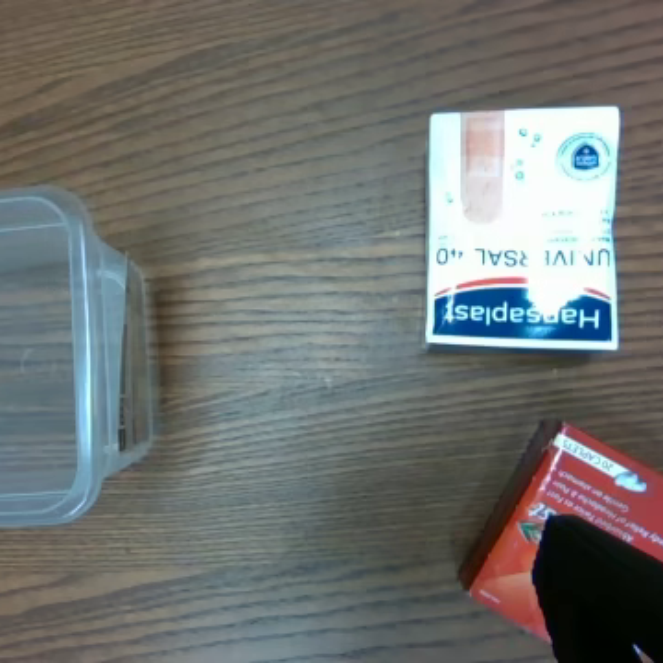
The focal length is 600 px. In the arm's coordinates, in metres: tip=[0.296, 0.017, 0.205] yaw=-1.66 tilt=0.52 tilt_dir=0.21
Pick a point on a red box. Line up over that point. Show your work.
Red box: at (577, 479)
Where the gripper would land: (315, 426)
Gap right in the image ≈ 0.113 m
Gap up in the image ≈ -0.017 m
Image right, in the arm's axes = (cos(yaw), sin(yaw)) = (cos(-1.66), sin(-1.66)) = (-0.089, -0.996)
Image up, in the arm's axes = (-sin(yaw), cos(yaw)) = (0.996, -0.089)
Move = gap right × image right + gap up × image up = 0.113 × (-0.089, -0.996) + (-0.017) × (0.996, -0.089) = (-0.027, -0.111) m
New position = tip + move = (0.296, 0.017) + (-0.027, -0.111) = (0.269, -0.094) m
Length of the move = √((-0.027)² + (-0.111)²) = 0.114 m
Lined up before moving (within 0.02 m)? 0.114 ≥ 0.02, so no
